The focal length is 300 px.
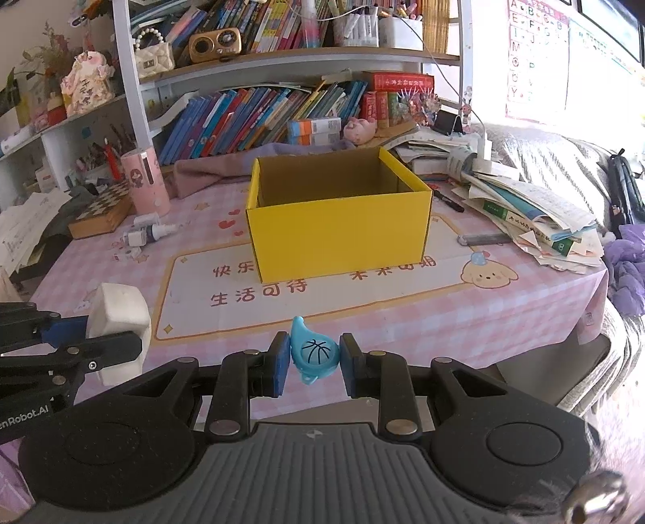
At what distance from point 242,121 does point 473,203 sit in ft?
2.166

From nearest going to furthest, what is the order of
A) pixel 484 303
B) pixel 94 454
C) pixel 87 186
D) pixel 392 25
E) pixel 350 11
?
pixel 94 454 → pixel 484 303 → pixel 350 11 → pixel 392 25 → pixel 87 186

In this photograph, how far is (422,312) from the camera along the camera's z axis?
0.362m

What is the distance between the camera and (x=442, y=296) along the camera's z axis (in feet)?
1.243

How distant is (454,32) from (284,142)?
67.9cm

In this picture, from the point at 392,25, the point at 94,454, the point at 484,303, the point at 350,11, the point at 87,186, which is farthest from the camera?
the point at 87,186

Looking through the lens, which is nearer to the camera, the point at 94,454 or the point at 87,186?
the point at 94,454

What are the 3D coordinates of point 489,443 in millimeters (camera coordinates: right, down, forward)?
(37, 36, 46)

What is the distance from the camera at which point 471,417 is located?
0.055m

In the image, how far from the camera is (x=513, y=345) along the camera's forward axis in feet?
1.427

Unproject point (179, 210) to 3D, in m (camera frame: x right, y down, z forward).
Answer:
(-0.308, -0.134, 0.646)

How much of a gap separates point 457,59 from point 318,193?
644 mm

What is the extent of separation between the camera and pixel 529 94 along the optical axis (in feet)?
3.189

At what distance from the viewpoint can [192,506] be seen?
0.034 m

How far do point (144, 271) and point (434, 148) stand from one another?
0.690 m

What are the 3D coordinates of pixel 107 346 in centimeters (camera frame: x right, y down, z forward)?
(-11.2, 4.3, 13.4)

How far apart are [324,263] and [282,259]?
5.8 centimetres

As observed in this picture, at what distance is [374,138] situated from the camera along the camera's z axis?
0.793 m

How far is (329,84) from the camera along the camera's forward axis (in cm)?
78.0

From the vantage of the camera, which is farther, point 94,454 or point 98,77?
point 98,77

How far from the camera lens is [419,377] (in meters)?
0.086

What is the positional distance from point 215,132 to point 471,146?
71.2 cm

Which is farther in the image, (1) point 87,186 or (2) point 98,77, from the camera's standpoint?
(1) point 87,186
